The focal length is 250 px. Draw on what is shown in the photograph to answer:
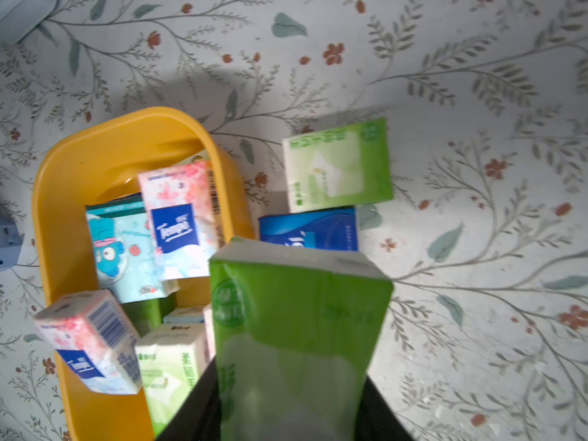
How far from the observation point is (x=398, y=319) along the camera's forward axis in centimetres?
19.9

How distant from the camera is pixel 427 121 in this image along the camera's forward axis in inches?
7.39

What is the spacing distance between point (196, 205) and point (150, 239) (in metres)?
0.049

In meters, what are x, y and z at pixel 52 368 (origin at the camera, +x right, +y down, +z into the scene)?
(-0.274, 0.156, 0.275)

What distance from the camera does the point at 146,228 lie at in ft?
0.588

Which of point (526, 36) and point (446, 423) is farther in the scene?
point (446, 423)

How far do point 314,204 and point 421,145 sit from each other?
3.67 inches

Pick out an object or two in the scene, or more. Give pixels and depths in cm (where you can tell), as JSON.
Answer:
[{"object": "pale green packet", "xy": [338, 164], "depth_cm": 17.4}, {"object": "dark blue packet", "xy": [307, 229], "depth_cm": 18.1}, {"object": "lime-green packet", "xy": [299, 305]}]

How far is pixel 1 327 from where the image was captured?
0.289 meters

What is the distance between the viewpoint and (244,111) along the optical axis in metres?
0.215

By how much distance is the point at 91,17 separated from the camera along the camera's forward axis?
0.240 meters

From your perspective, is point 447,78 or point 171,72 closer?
point 447,78

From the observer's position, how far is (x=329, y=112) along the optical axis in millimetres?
201

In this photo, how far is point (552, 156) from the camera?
174mm

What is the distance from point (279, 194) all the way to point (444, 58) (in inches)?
6.14

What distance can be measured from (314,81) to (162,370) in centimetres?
23.5

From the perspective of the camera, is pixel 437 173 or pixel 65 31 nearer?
pixel 437 173

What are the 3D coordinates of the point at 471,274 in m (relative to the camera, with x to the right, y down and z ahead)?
(0.131, 0.037, 0.187)
